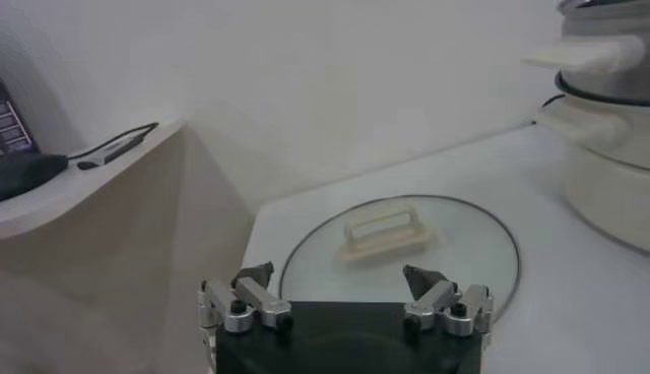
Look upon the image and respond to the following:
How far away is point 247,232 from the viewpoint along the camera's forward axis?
678mm

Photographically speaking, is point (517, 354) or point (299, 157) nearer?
point (517, 354)

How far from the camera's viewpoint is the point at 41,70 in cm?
53.8

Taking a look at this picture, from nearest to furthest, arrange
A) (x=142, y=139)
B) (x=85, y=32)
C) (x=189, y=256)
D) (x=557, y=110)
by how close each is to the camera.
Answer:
(x=557, y=110)
(x=142, y=139)
(x=85, y=32)
(x=189, y=256)

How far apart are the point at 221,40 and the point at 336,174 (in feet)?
0.983

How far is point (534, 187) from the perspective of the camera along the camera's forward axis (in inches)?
17.27

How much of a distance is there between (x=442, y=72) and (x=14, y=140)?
2.283 feet

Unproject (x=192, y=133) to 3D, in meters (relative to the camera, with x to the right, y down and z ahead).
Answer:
(-0.238, -0.097, 0.592)

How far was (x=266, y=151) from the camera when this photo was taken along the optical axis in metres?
0.613

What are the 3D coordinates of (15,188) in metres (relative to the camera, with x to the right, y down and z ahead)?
(-0.339, 0.000, 0.361)

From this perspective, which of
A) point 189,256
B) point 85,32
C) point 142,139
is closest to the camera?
point 142,139

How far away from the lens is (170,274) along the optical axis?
0.708m

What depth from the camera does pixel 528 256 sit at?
344 millimetres

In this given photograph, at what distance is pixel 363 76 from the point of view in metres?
0.564

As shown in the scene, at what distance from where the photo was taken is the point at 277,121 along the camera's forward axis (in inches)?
23.23

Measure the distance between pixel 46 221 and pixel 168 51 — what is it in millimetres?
346

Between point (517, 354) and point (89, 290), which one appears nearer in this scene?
point (517, 354)

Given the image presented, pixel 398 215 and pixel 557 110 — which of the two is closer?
pixel 557 110

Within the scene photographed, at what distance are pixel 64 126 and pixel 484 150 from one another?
726 mm

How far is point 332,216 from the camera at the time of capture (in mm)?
519

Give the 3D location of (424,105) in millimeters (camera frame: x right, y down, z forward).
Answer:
(172, -146, 588)

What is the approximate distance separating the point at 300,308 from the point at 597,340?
0.249m

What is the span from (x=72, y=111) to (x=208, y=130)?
0.754ft
